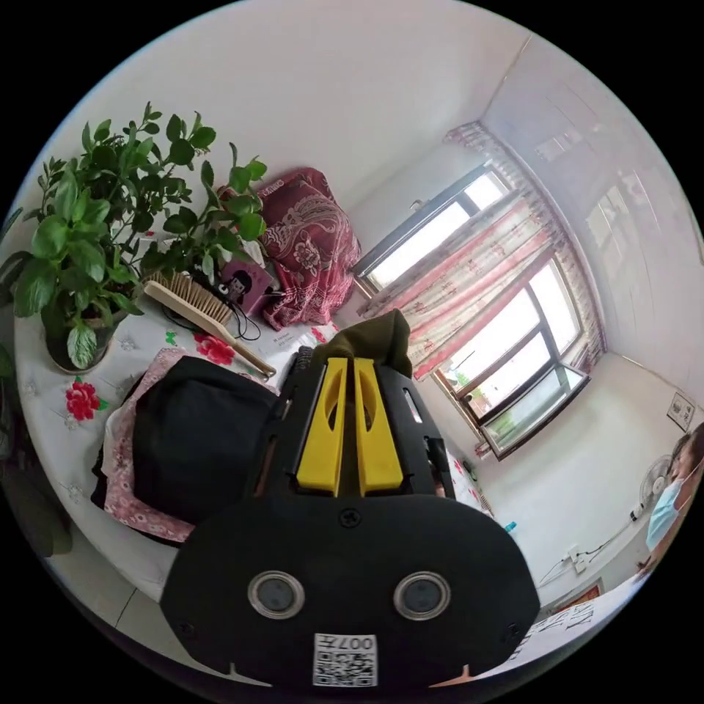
(1) Find the depth of the point at (511,365). Reply in plain English.
Solution: 2.22 meters from the camera.
(2) How far do you reckon the point at (513,390) is from the point at (459,405)? Reply in plain English.
Solution: They're about 0.93 meters apart.
(3) How far is the point at (533,408) to the point at (487,345)? Reply in plain English.
Solution: The distance is about 1.19 meters.
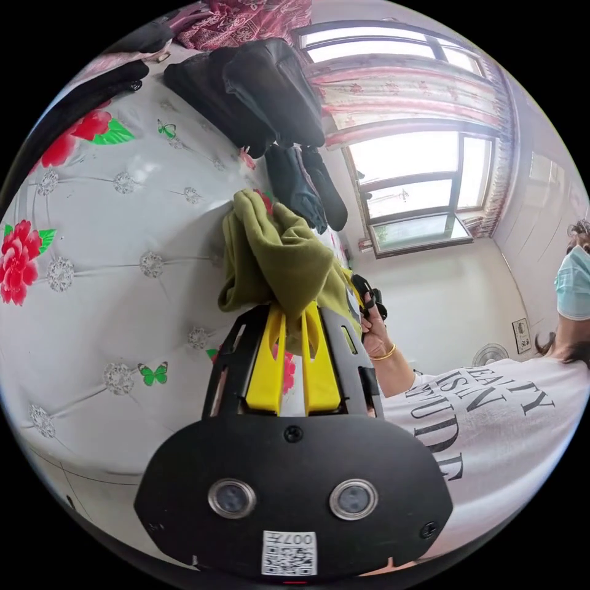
(4) Find the depth of the point at (208,352). Reply in plain English.
Solution: 0.23 meters from the camera.
(5) How far do you reckon the point at (396,235) is from the point at (380,255)? Reply in plain English.
Solution: They're about 0.62 meters apart.
(6) How far is the point at (208,352) to the point at (324,154)? Reply in plain English.
Solution: The distance is about 1.96 meters.
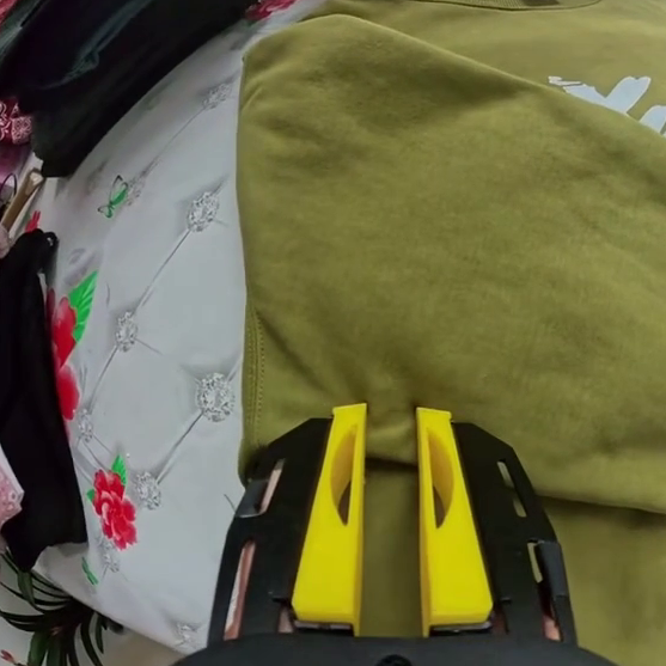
(7) Find the depth of the point at (160,246). Reply in plain English.
Solution: 0.28 meters from the camera.
(8) How far do you reckon the point at (576,254) is from the point at (160,246)? Reply in plain English.
Solution: They're about 0.31 meters apart.
(9) How far is the point at (521,445) to the point at (273,214)? Reply in plain English.
Solution: The distance is about 0.19 meters.
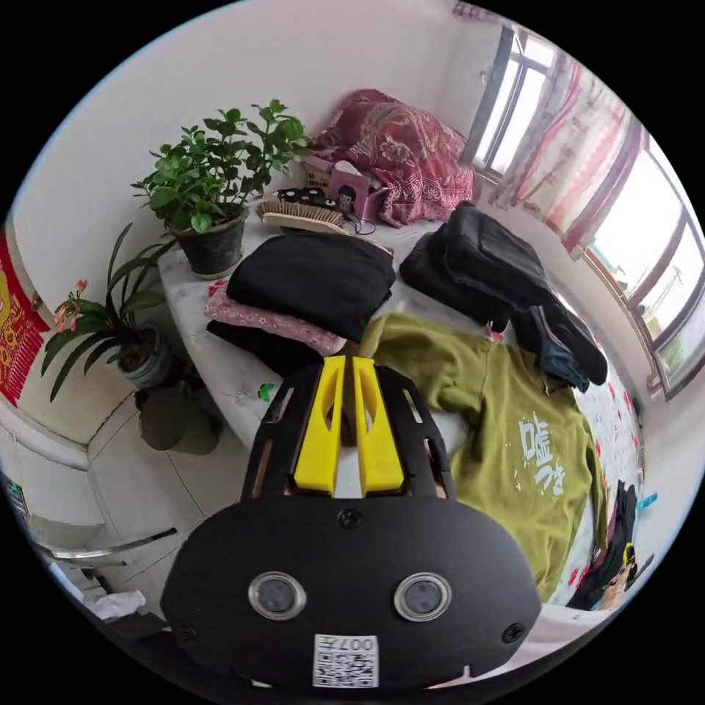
(10) Find the depth of the point at (349,244). Reply in plain English.
Solution: 0.39 meters from the camera.
(11) How far do you reckon the point at (525,399) is from the point at (349,244)? Reply in plain English.
Solution: They're about 0.64 meters apart.
(12) How far is the point at (481,308) to the point at (507,296)? Reply in plain English.
Solution: The distance is about 0.09 meters.
